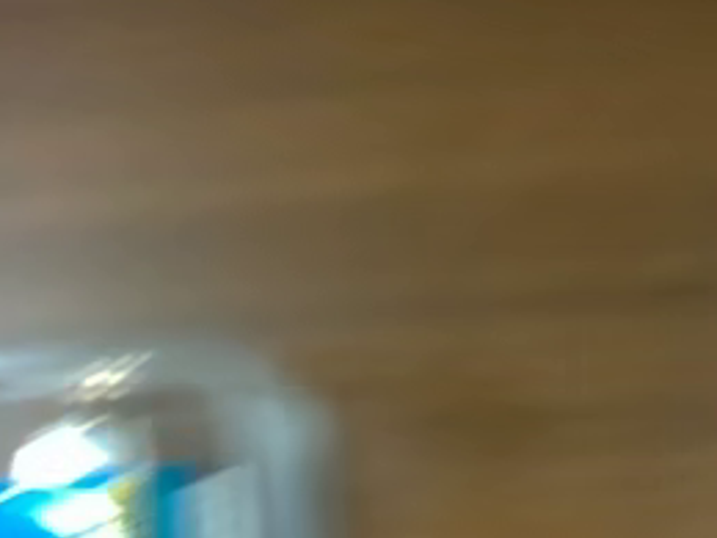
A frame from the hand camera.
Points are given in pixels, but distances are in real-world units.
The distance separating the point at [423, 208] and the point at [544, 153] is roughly 5 cm.
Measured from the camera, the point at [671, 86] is 34 cm away.
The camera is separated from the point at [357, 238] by 36 cm.
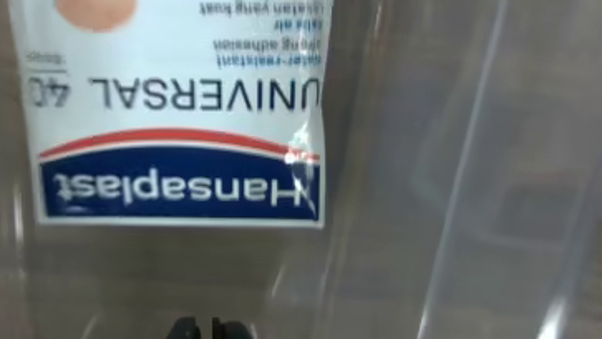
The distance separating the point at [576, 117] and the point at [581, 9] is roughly 4 cm.
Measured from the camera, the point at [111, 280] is 19 cm away.
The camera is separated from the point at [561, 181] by 20 cm.
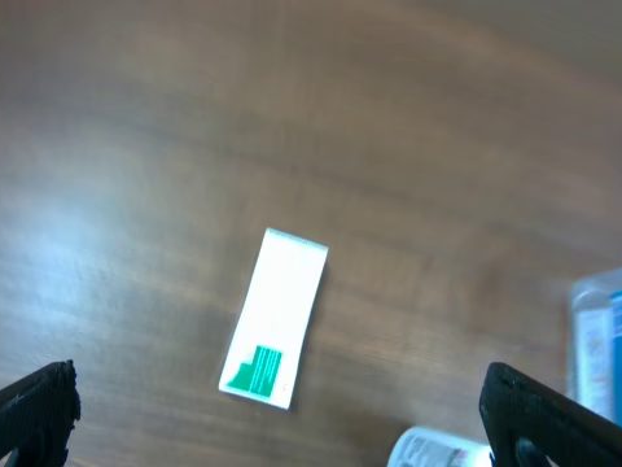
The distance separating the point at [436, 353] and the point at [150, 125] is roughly 31 cm.
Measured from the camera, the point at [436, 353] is 35 cm away.
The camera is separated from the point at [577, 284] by 40 cm.
